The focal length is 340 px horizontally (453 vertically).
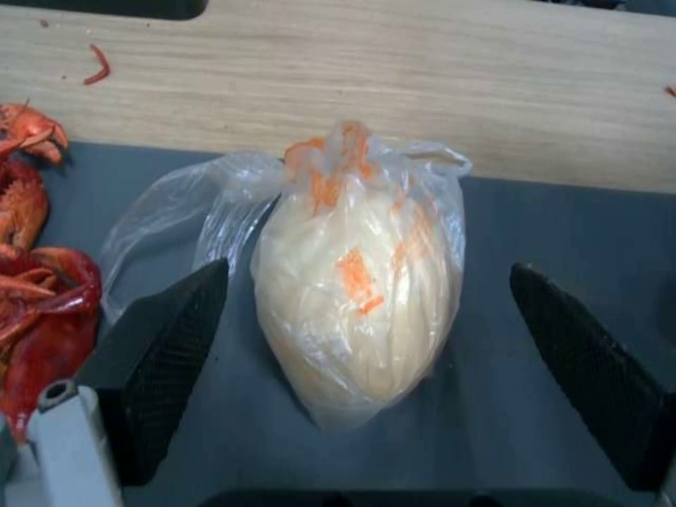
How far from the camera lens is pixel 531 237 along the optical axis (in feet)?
0.615

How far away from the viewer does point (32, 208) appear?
15.7cm

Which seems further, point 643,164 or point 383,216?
point 643,164

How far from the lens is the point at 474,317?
0.161m

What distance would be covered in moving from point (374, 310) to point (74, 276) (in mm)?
121

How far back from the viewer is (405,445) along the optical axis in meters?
0.131

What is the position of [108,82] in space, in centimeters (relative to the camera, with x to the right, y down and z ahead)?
(-15.8, -8.8, 23.3)

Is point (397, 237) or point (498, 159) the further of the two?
point (498, 159)

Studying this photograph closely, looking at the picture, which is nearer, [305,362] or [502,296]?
[305,362]

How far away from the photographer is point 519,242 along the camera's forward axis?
185 millimetres

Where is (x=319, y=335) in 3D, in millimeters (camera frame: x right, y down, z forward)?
(-6, 20, 108)

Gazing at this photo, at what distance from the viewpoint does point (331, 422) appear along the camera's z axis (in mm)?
125

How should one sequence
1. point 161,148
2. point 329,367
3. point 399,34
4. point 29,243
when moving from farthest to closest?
point 399,34 → point 161,148 → point 29,243 → point 329,367

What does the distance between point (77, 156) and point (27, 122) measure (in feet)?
0.082

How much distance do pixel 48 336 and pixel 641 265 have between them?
27.5 cm

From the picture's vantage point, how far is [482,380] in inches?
5.73

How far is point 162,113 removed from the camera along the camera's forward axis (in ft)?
0.724

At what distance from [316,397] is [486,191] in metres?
0.144

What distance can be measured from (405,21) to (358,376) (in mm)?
277

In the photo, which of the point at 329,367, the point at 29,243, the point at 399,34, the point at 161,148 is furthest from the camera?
the point at 399,34

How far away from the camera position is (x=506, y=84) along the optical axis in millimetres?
266

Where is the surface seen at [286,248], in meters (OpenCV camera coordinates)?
(-0.018, -0.001, 0.117)

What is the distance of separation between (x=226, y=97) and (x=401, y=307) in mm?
181
